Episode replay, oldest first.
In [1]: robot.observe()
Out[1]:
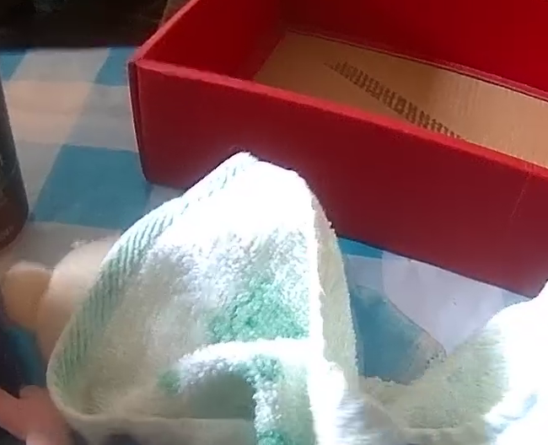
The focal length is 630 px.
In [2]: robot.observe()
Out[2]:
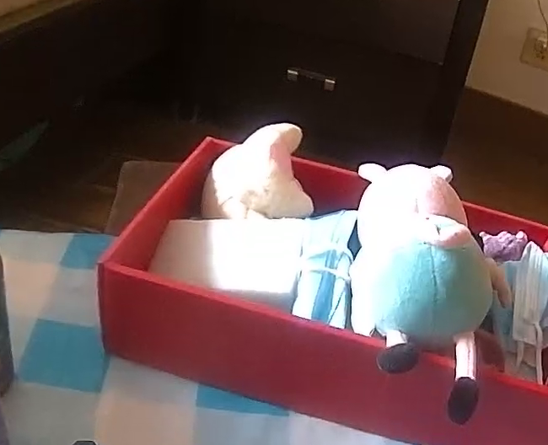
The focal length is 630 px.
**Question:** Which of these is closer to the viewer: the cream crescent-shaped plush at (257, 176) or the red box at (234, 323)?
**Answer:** The red box

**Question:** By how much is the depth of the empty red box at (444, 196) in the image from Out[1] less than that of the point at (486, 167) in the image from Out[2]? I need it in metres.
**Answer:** 1.092 meters

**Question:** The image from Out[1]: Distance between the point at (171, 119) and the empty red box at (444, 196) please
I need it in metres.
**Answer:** Approx. 0.122 meters

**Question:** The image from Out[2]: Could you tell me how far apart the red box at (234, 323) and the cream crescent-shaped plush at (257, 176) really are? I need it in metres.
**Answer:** Approx. 0.118 meters

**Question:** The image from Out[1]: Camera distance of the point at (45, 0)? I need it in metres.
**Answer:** Approx. 0.944 meters

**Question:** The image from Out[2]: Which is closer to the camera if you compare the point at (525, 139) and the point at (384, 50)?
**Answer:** The point at (384, 50)

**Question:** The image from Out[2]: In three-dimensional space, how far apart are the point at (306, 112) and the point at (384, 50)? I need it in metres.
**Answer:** Approx. 0.201 meters

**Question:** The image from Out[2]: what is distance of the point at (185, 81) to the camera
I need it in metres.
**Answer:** Approx. 1.245 meters

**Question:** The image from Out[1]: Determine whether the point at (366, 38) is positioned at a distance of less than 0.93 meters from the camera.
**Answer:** Yep

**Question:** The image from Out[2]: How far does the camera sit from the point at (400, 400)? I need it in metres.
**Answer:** Approx. 0.335 meters

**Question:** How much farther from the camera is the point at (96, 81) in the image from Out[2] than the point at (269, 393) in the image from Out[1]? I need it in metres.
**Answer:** 0.837 meters

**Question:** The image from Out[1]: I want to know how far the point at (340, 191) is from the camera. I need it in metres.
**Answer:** Approx. 0.271 meters

